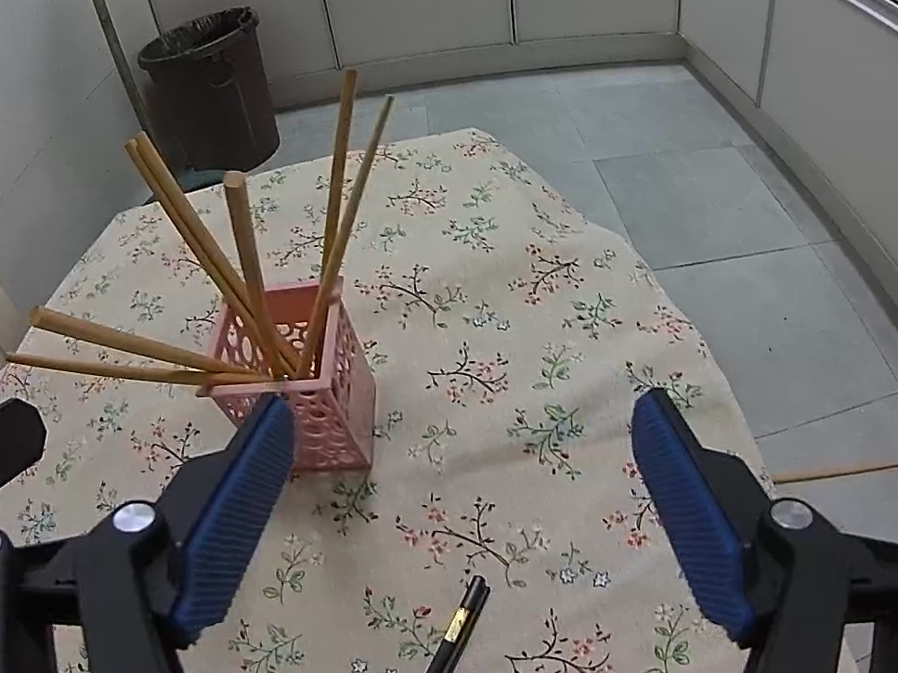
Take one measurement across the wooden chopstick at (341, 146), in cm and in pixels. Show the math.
True size ~ 11.2 cm
Edges: (325, 272), (351, 69)
Size in the image = sqrt((351 - 325)**2 + (272 - 69)**2) = 205 px
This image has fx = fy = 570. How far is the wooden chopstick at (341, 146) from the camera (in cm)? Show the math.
Depth = focal length * true size / size in the image = 570 * 11.2 / 205 = 31.1 cm
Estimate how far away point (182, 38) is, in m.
1.070
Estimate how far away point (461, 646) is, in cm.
24.8
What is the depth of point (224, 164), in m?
1.089
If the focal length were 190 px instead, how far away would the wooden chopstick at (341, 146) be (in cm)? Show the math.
Depth = focal length * true size / size in the image = 190 * 11.2 / 205 = 10.4 cm
